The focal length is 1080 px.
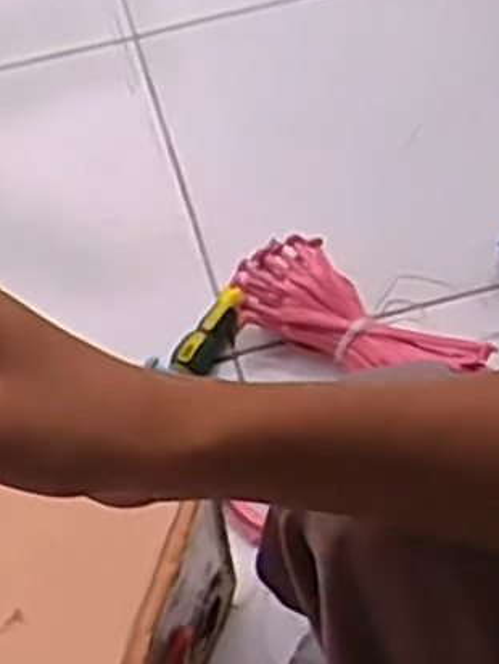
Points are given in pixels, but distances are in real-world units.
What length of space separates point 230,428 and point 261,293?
21.75 inches

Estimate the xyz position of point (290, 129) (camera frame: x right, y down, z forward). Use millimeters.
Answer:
(45, -219, 1216)

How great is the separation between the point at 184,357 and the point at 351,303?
13.8 cm

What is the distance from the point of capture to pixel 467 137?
1.200 m

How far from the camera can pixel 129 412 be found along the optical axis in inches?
11.57

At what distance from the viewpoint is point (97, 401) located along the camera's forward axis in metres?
0.290

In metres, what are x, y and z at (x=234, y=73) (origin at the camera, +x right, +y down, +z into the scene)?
(-0.016, -0.271, 1.180)

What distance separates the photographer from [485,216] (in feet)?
4.145

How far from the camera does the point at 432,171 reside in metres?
1.233

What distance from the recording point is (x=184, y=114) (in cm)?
121.2

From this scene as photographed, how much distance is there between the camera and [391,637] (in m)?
0.413

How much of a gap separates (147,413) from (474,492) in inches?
4.40

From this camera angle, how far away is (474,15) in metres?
1.104

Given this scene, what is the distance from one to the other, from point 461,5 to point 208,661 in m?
0.695

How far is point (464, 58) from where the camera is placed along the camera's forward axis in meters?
1.138

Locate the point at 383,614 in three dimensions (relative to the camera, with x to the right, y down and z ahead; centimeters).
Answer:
(5.2, 10.9, 40.7)

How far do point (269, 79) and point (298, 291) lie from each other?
404mm
